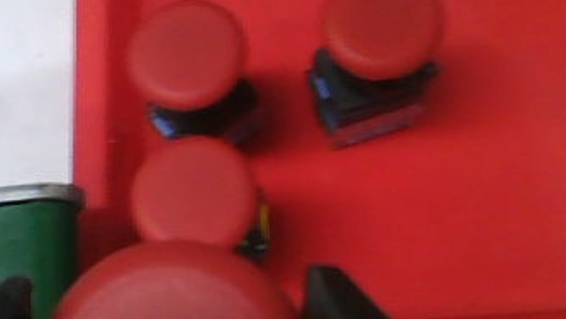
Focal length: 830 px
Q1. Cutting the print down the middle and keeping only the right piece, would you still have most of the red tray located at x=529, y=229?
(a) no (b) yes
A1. b

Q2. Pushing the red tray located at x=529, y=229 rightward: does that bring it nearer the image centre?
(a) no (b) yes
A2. a

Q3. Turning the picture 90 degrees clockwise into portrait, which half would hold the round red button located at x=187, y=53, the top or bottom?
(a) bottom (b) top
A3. b

